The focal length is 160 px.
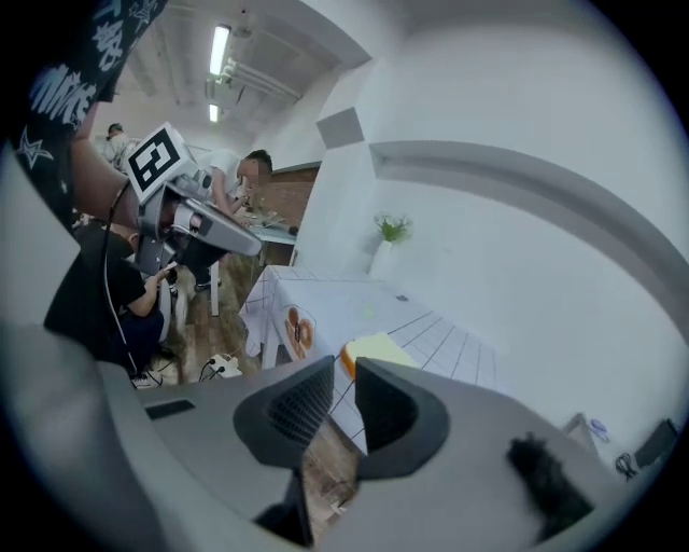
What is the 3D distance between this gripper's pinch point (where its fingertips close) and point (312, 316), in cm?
26.6

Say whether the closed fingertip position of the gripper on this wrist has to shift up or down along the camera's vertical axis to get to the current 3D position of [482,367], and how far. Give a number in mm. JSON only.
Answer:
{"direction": "down", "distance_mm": 230}

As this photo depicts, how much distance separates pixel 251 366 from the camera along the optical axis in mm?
869

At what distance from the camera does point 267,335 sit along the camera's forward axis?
0.612m

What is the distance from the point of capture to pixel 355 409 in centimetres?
23.6

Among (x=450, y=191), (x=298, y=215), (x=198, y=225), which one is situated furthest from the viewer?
(x=298, y=215)

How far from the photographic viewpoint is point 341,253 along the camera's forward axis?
1.038 m

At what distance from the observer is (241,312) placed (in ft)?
1.658

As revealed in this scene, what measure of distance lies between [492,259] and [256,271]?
2425mm

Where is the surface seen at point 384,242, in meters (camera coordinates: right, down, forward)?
(0.202, -0.167, 0.812)

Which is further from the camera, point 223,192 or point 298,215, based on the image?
point 298,215

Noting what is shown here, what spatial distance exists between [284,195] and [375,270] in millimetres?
1733

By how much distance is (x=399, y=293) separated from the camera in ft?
2.522

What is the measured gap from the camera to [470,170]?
56.3 cm

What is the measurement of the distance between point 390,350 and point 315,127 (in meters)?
1.973

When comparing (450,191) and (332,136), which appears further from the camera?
(332,136)

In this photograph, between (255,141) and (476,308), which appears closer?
(476,308)

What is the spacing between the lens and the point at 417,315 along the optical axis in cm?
58.2

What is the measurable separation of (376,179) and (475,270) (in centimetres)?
77.0

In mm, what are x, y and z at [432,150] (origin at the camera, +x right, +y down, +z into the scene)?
(417, -598, 613)

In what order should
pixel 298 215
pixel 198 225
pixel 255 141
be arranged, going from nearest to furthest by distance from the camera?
pixel 198 225
pixel 298 215
pixel 255 141

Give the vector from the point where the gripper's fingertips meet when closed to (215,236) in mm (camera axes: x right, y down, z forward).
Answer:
(-138, -95, 44)

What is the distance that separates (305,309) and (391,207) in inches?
30.30

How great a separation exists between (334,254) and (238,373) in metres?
0.927

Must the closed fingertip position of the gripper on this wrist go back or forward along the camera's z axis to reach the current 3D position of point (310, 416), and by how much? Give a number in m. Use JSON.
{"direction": "back", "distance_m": 0.031}

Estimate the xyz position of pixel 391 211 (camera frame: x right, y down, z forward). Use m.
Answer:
(0.260, -0.356, 0.869)

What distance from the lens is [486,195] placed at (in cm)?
53.0
